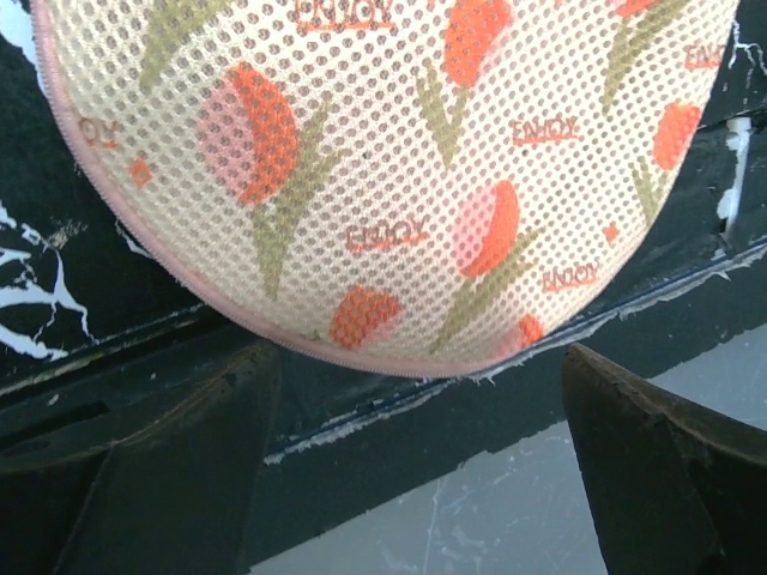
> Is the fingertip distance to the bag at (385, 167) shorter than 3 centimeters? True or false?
False.
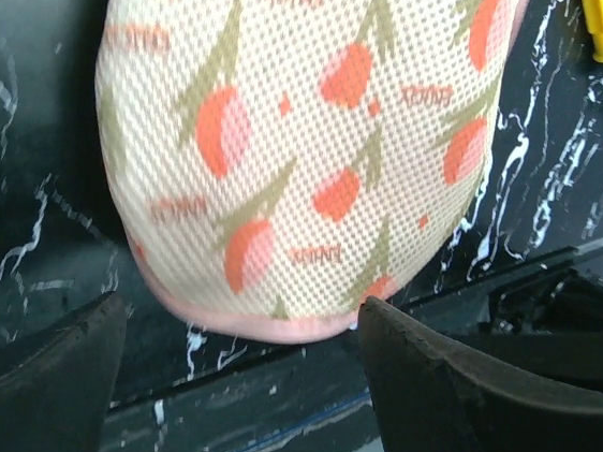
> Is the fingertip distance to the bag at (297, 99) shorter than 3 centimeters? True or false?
False.
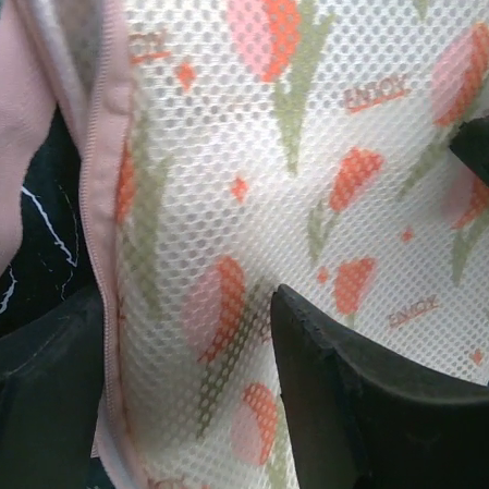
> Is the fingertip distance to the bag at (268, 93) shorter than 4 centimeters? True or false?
False.
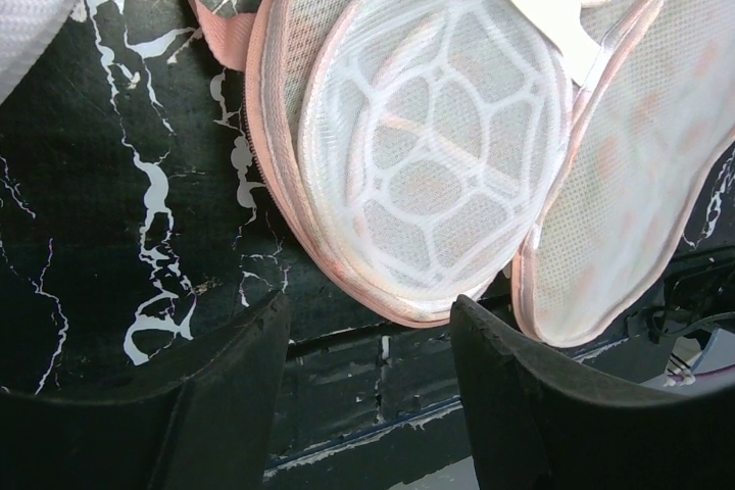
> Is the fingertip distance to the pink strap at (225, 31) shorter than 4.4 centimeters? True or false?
False.
